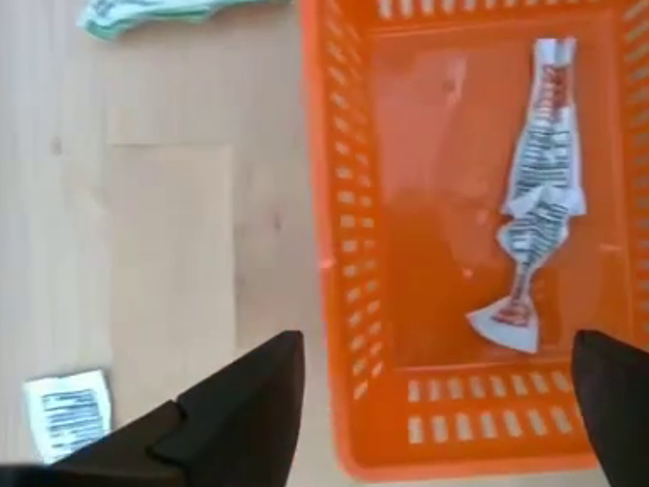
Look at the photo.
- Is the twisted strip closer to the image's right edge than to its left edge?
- Yes
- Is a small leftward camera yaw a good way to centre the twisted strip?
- No
